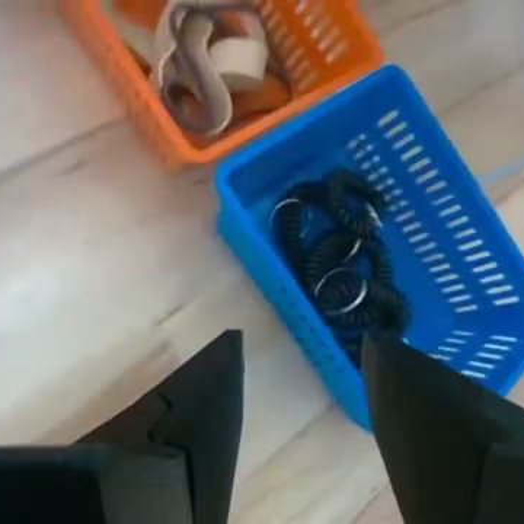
In the photo, the orange basket @ [326, 45] is found to the right of the gripper.
The distance from the fingertips to the blue basket @ [485, 315] is 18 cm.
The forward offset of the orange basket @ [326, 45] from the gripper's fingertips along the gripper's pointing direction is 16 cm.
Per the wrist feed, pointing the jaws at the orange basket @ [326, 45] needs a move up.
